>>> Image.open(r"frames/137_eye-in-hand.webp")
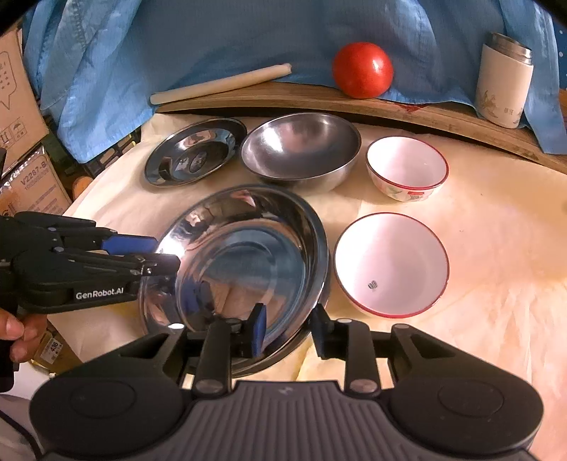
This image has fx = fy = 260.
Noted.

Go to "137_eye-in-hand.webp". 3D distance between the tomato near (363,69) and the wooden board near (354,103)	4.4 cm
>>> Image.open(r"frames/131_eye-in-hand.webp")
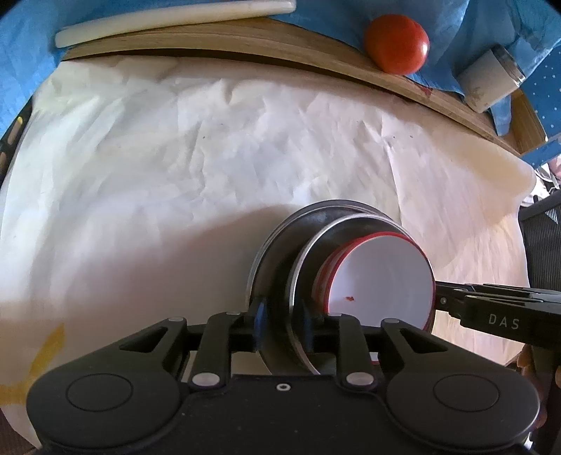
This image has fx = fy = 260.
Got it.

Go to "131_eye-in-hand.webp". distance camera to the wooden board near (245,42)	18.4 cm
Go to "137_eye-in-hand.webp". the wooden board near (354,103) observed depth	26.1 cm
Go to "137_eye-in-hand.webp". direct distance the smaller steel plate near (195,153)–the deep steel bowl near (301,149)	18.4 cm
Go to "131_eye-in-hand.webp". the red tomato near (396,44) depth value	18.3 cm
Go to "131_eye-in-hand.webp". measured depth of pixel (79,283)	15.6 cm
